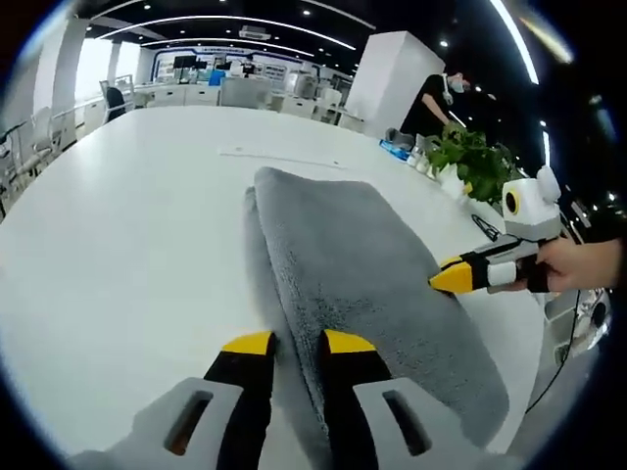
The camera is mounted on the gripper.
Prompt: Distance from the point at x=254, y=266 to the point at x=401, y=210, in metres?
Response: 0.284m.

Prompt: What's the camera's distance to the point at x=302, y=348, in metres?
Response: 0.105m.

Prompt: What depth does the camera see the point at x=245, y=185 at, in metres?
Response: 0.248m.

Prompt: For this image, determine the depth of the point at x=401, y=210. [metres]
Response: 0.338m.

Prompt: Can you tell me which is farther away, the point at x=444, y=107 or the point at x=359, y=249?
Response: The point at x=444, y=107.

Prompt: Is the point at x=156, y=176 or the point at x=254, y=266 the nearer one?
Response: The point at x=254, y=266.

